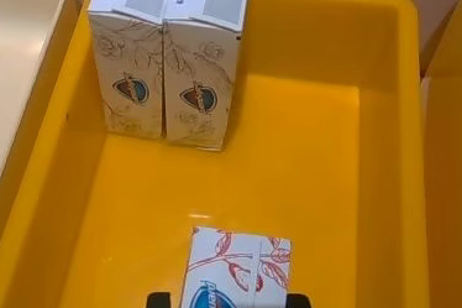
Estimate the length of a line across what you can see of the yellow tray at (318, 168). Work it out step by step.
Actual span ≈ 17.8 cm
Opposite edges: (15, 202), (423, 211)
Span in the image = √((423 − 15)² + (211 − 202)²) = 408 px
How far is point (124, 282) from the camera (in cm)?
26.9
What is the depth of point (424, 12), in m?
0.288
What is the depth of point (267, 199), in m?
0.291
